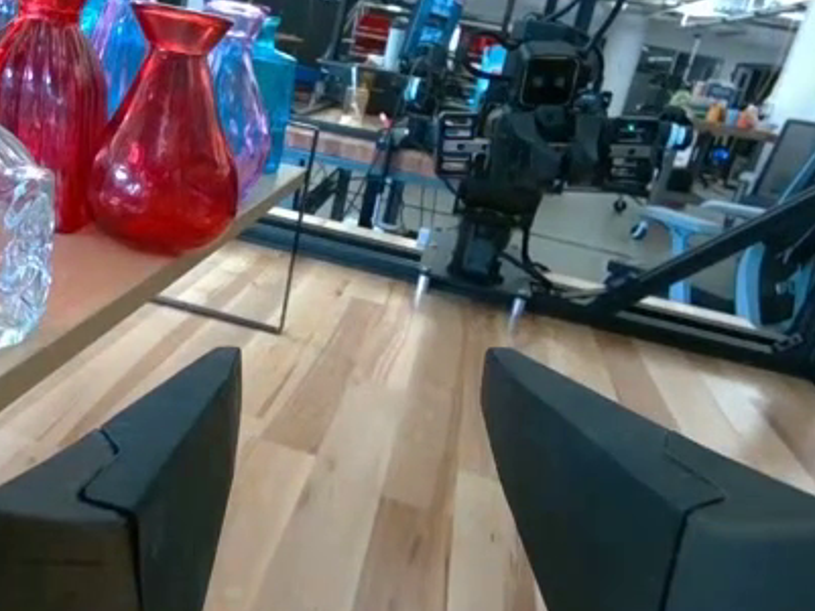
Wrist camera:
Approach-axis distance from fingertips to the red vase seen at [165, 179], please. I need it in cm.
Approximately 17.6 cm.
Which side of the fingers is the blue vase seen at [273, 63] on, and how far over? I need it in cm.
Left by 3.8 cm.
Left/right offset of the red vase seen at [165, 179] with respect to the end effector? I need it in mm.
Left by 72 mm.
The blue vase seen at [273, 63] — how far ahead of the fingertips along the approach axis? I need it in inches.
Approximately 15.1 in.
